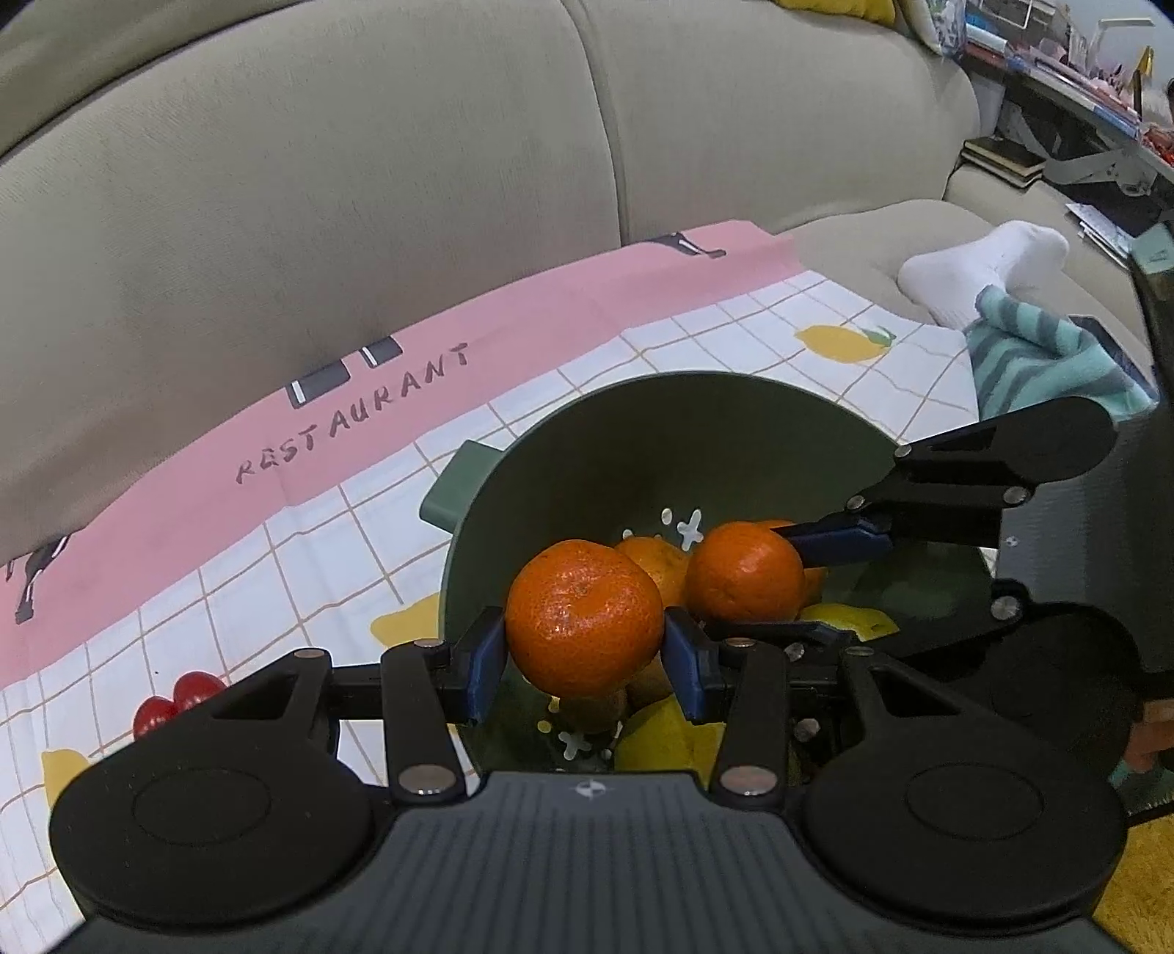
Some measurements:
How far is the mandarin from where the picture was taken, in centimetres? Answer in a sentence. As far as I can tell, the mandarin is 13.1 centimetres from the camera.
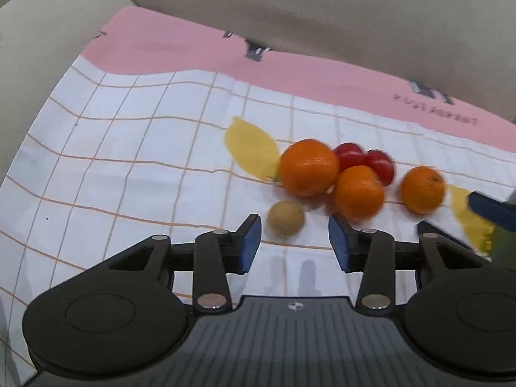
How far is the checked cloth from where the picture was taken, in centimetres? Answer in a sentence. As far as I can tell, the checked cloth is 21.9 centimetres from the camera.
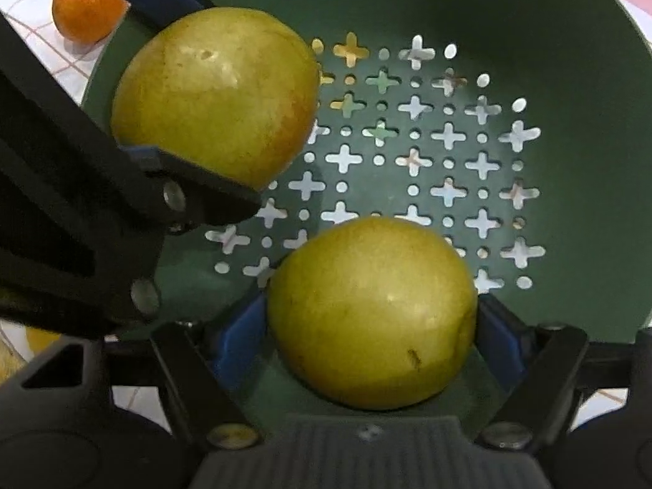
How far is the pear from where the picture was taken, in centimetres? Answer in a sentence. As far as I can tell, the pear is 11.4 centimetres from the camera.
